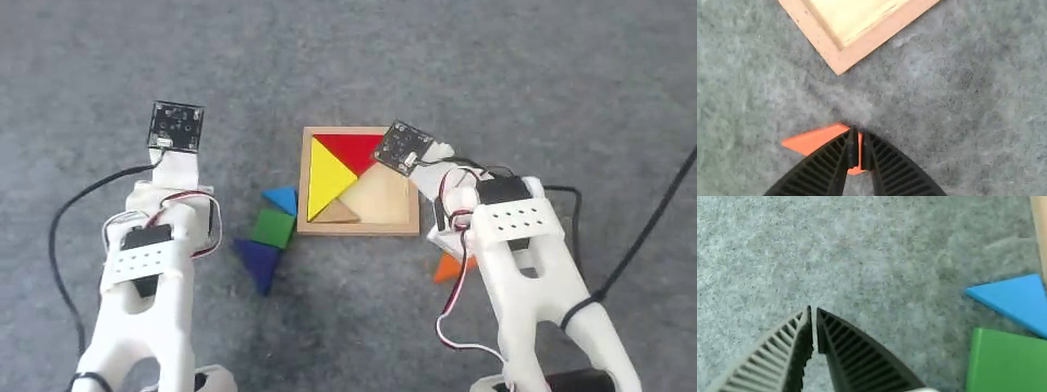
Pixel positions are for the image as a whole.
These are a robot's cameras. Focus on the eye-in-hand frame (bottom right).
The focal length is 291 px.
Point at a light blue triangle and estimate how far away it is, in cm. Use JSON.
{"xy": [1018, 302], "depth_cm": 13.8}
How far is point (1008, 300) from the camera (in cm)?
13.9
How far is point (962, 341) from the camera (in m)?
0.144
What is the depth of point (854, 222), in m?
0.165
